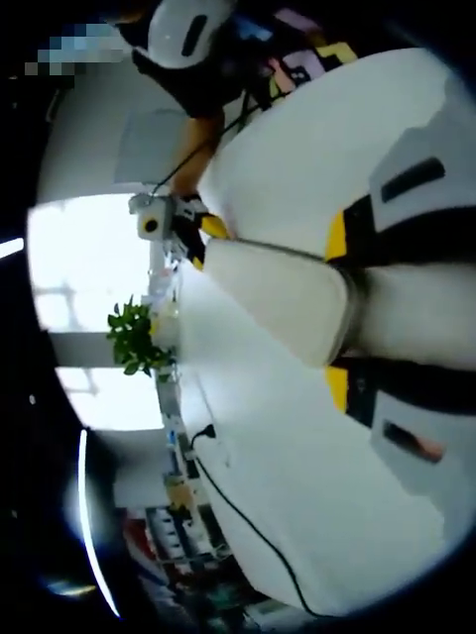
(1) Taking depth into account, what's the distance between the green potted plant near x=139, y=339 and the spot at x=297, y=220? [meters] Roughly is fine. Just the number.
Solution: 0.9
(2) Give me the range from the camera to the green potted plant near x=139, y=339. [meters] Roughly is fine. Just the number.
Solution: 0.9
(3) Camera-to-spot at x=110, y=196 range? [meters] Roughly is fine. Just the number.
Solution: 1.8
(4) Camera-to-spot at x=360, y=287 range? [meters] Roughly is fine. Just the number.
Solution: 0.1
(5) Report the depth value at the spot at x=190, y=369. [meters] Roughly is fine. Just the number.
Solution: 0.6
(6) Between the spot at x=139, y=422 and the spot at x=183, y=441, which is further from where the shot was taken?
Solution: spot at x=139, y=422
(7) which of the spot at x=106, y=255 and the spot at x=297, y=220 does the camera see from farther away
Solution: spot at x=106, y=255
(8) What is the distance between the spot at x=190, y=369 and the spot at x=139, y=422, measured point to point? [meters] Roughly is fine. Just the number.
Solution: 3.5
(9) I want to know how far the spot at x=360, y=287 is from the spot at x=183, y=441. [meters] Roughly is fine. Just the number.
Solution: 3.1
